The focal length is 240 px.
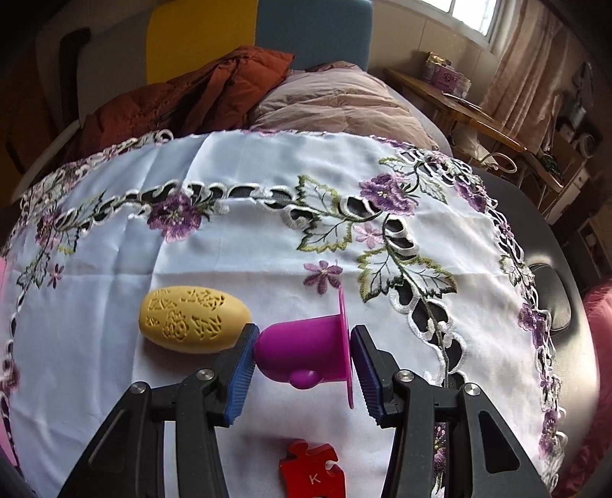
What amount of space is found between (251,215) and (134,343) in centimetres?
13.9

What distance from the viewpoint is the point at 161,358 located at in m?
0.125

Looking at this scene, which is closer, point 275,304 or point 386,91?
point 275,304

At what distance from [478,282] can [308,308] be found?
168mm

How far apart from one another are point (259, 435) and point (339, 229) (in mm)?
164

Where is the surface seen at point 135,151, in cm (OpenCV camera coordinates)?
(-23.9, -16.4, 23.9)

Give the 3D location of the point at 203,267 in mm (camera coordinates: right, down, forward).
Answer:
(-75, 0, 163)

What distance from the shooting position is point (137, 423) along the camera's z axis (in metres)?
0.046

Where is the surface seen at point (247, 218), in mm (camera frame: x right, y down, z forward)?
(-48, -42, 191)

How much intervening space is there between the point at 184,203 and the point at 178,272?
0.073 metres

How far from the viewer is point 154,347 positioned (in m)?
0.128

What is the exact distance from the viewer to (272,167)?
0.754 ft

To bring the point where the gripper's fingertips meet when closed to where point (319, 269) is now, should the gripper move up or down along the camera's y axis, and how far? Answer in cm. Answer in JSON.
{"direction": "up", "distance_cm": 3.5}

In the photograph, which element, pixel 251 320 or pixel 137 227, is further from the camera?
pixel 137 227

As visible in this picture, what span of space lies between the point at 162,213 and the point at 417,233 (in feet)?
0.784

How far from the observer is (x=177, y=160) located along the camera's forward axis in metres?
0.226

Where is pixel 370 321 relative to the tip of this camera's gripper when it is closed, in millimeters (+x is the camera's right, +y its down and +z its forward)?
(45, 0, 27)

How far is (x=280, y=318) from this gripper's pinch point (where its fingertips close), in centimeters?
2.8

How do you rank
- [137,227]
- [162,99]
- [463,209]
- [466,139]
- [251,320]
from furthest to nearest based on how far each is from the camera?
1. [466,139]
2. [162,99]
3. [463,209]
4. [137,227]
5. [251,320]

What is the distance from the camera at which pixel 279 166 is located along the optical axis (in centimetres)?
23.2

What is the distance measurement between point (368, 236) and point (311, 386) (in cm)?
13.7

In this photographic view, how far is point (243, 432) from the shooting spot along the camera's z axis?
0.111 meters

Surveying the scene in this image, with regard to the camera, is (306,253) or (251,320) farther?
(306,253)

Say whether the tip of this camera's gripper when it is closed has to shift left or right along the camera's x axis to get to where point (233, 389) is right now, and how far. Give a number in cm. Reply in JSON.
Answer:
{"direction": "left", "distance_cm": 2.6}

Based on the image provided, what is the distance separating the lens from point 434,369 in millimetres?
139

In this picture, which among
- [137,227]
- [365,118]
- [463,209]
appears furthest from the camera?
[365,118]

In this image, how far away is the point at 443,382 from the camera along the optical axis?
0.134 m
